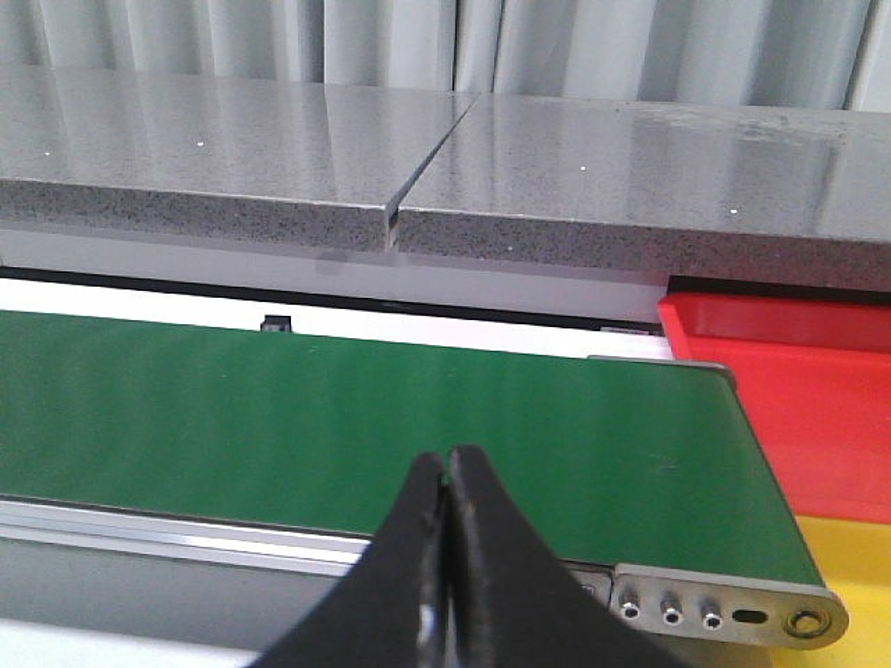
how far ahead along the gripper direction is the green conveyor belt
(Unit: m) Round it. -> 0.16
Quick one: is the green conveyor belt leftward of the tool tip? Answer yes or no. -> No.
